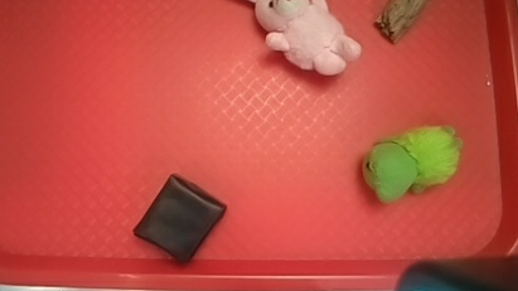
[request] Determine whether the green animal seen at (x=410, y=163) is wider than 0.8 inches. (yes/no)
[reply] yes
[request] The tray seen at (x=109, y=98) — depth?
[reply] 11.7 inches
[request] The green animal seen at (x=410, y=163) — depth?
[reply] 10.6 inches
